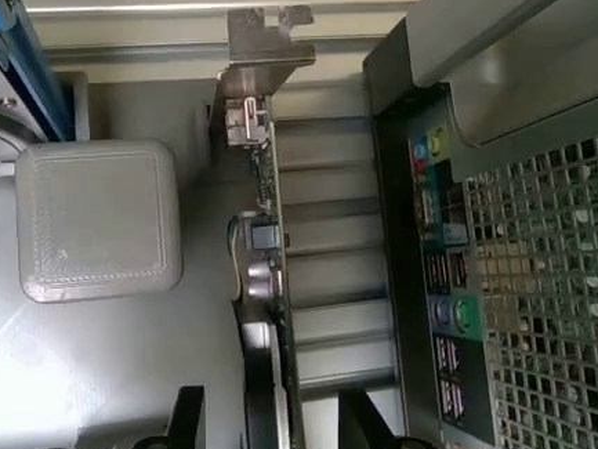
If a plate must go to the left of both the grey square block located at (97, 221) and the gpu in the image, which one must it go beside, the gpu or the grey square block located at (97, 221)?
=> The grey square block
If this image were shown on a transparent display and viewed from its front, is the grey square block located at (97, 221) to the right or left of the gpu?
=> Left
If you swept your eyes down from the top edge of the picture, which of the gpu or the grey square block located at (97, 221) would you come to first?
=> The grey square block
